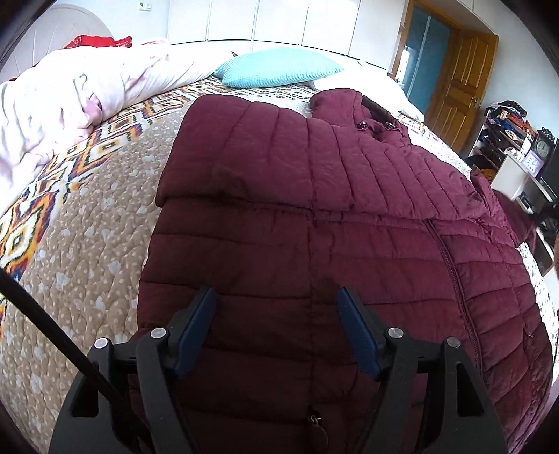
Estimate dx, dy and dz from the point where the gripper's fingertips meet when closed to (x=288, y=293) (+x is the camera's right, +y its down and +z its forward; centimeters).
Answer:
(0.6, 0.0, -0.9)

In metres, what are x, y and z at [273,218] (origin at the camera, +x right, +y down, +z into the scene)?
(-0.003, -0.011, 0.157)

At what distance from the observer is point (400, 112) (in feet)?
2.431

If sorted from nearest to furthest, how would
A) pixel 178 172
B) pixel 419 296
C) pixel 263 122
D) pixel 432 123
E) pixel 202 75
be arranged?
1. pixel 419 296
2. pixel 178 172
3. pixel 263 122
4. pixel 202 75
5. pixel 432 123

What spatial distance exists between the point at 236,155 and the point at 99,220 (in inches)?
5.83

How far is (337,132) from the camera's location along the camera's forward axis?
23.2 centimetres

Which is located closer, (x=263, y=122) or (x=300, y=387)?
(x=300, y=387)

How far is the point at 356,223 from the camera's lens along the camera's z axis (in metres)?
0.176

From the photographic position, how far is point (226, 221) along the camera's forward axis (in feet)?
0.476

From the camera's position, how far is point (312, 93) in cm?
66.4

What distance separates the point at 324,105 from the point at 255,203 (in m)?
0.287

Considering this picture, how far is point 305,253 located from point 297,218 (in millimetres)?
32

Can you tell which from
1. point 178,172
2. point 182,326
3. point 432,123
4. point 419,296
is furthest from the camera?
point 432,123

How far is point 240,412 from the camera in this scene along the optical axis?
75 mm

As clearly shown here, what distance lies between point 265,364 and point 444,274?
0.166 metres

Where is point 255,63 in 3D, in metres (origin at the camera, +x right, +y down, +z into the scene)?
(-0.072, -0.560, 0.541)

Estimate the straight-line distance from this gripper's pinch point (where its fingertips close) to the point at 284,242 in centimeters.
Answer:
3.3

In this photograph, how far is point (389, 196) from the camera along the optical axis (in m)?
0.181

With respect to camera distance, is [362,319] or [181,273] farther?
[181,273]

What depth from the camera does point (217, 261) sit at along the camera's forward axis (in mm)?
125

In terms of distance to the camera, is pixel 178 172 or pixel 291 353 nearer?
pixel 291 353

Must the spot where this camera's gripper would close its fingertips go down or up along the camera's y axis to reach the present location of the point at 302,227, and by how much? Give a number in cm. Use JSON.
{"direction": "up", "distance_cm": 3.9}

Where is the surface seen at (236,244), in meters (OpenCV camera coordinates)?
(-0.026, 0.007, 0.136)

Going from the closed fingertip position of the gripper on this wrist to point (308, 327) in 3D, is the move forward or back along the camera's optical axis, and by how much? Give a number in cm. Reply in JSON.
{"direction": "back", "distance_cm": 2.1}

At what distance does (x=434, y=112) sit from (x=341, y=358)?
337.0cm

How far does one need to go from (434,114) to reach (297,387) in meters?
3.382

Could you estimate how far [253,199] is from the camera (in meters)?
0.159
